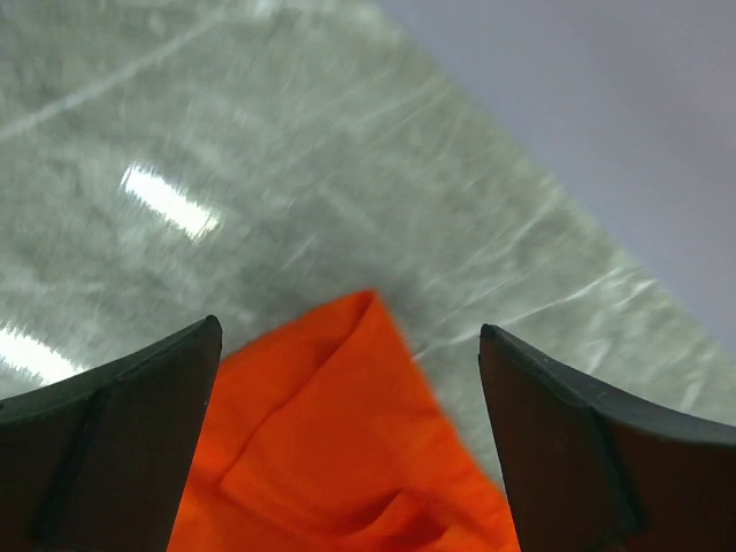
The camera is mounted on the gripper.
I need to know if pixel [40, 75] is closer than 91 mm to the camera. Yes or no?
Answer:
No
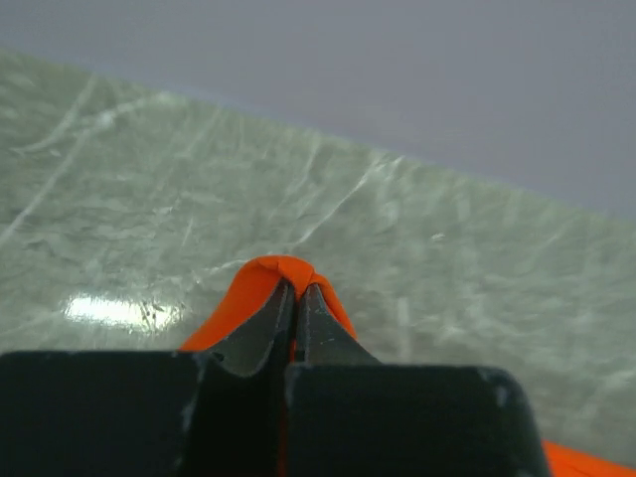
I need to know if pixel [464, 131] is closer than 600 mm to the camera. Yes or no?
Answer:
Yes
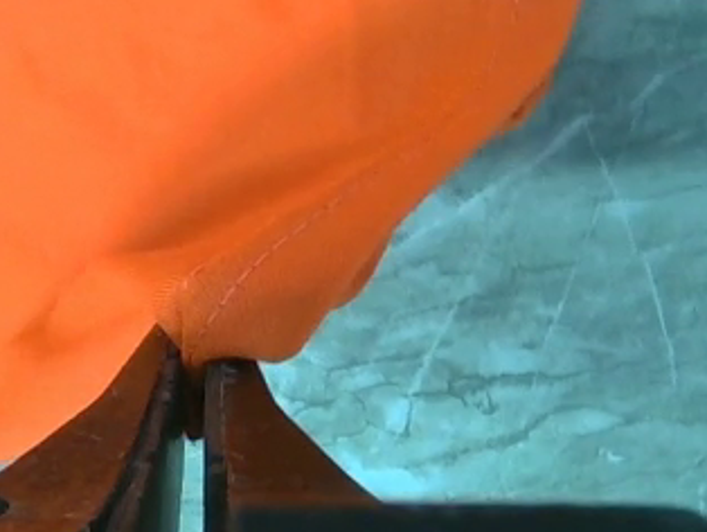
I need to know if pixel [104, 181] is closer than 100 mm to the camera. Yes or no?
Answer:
No
